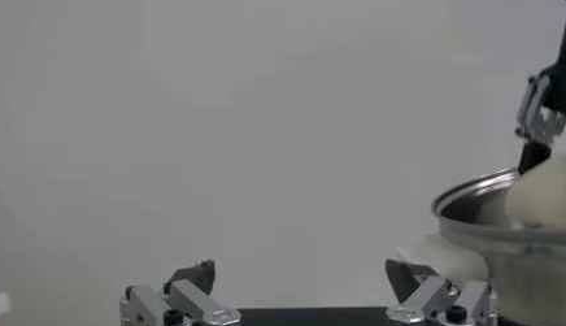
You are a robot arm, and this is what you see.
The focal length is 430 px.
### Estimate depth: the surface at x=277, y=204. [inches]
26.8 in

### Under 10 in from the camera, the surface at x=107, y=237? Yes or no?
no

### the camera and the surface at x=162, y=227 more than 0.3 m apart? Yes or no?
yes

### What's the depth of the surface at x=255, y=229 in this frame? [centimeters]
68.4 cm

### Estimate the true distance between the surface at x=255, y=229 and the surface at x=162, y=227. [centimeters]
15.1 cm

